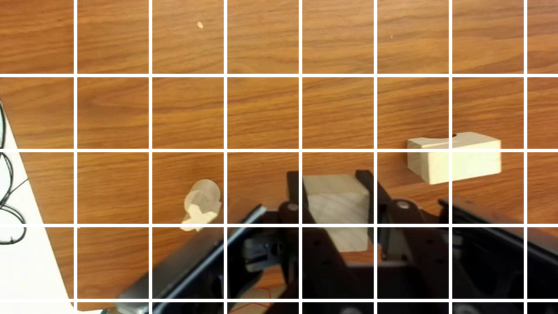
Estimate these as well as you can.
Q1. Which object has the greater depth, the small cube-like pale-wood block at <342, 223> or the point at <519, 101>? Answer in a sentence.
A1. Of the small cube-like pale-wood block at <342, 223> and the point at <519, 101>, the camera is farther from the point at <519, 101>.

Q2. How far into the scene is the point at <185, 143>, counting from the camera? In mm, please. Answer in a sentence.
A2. The point at <185, 143> appears at a camera distance of 300 mm.

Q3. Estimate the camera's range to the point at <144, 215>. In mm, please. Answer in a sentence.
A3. From the lens, the point at <144, 215> is about 317 mm away.

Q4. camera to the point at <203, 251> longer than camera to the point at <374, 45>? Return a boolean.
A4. False

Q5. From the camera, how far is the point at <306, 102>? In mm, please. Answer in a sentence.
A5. The camera sees the point at <306, 102> at a depth of 296 mm.

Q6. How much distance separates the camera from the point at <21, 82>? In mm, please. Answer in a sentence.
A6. The photo places the point at <21, 82> at a depth of 279 mm.

